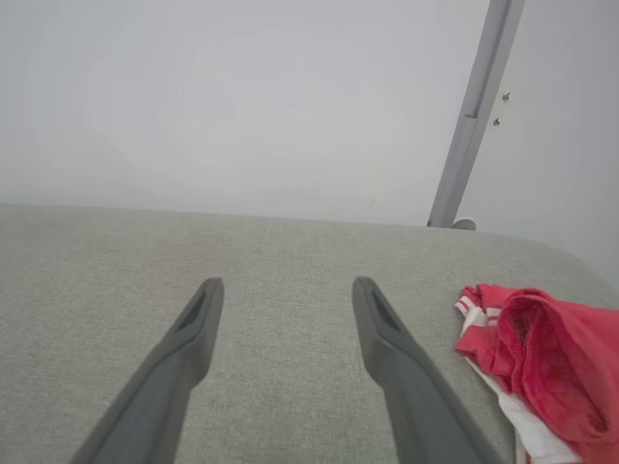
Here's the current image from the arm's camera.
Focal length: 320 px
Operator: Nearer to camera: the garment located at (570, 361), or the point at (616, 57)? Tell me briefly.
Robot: The garment located at (570, 361) is closest.
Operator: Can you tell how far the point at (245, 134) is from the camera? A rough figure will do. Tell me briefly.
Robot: Maybe 528 mm.
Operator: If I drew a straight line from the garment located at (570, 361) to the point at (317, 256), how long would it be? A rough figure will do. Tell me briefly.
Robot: Around 210 mm, point to point.
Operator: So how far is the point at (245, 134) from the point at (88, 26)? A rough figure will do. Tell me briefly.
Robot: Around 280 mm, point to point.
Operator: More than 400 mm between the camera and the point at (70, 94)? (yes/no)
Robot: Yes.
